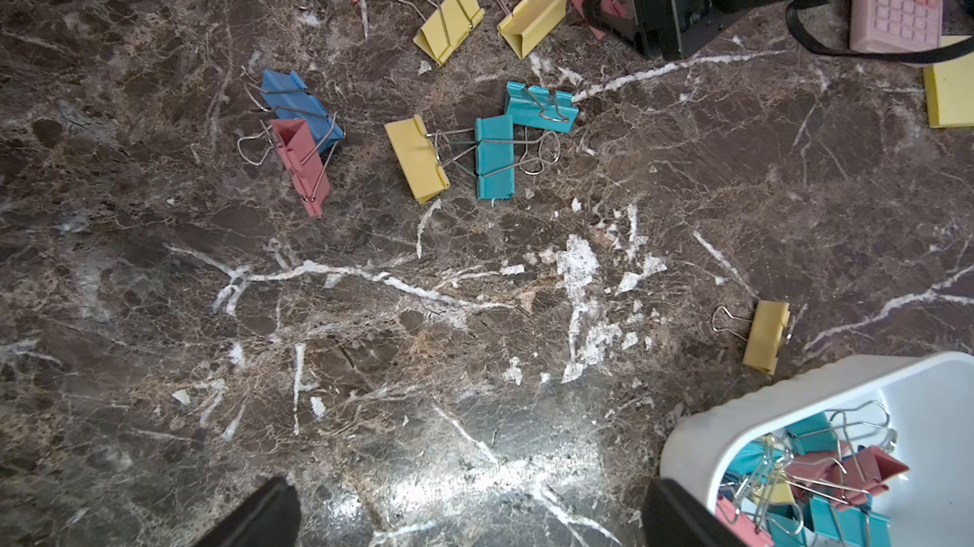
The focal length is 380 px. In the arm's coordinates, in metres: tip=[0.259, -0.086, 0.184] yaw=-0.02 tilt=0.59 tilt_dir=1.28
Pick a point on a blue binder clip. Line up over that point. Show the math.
Blue binder clip: at (541, 107)
Spot straight below the gripper: (427, 385)
Offset right in the image ≈ 0.077 m
Offset up in the image ≈ 0.182 m
Image right, in the arm's axes = (cos(yaw), sin(yaw)) = (cos(-0.02), sin(-0.02)) = (1.000, -0.020)
Image up, in the arm's axes = (-sin(yaw), cos(yaw)) = (0.020, 1.000)
Move = offset right * image right + offset up * image up = 0.077 * (1.000, -0.020) + 0.182 * (0.020, 1.000) = (0.081, 0.180) m
New position = tip + move = (0.259, -0.086) + (0.081, 0.180) = (0.340, 0.094) m
Distance to move = sqrt(0.081^2 + 0.180^2) = 0.197 m
Lined up to begin with (within 0.02 m)? 0.197 >= 0.02, so no
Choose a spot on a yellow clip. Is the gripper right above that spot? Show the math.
Yellow clip: at (413, 148)
Spot straight below the gripper: (427, 385)
Offset right in the image ≈ -0.012 m
Offset up in the image ≈ 0.149 m
Image right, in the arm's axes = (cos(yaw), sin(yaw)) = (cos(-0.02), sin(-0.02)) = (1.000, -0.020)
Image up, in the arm's axes = (-sin(yaw), cos(yaw)) = (0.020, 1.000)
Move = offset right * image right + offset up * image up = -0.012 * (1.000, -0.020) + 0.149 * (0.020, 1.000) = (-0.009, 0.149) m
New position = tip + move = (0.259, -0.086) + (-0.009, 0.149) = (0.250, 0.063) m
Distance to move = sqrt((-0.009)^2 + 0.149^2) = 0.149 m
Lined up (within 0.02 m)? 0.149 >= 0.02, so no
